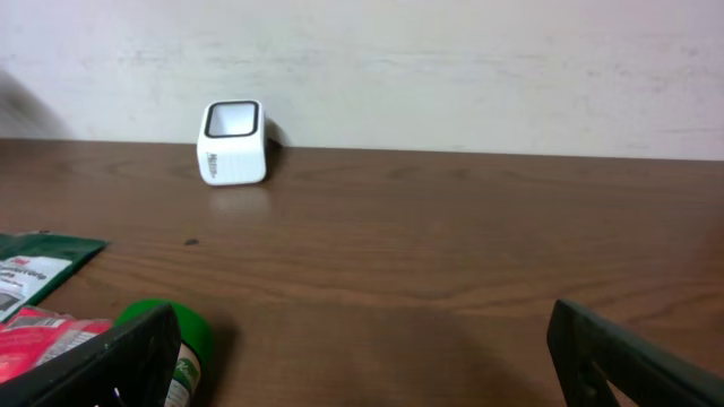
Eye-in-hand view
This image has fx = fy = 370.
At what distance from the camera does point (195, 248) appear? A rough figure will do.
391 mm
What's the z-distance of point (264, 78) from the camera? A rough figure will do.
572 mm
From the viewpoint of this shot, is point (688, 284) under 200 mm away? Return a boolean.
False
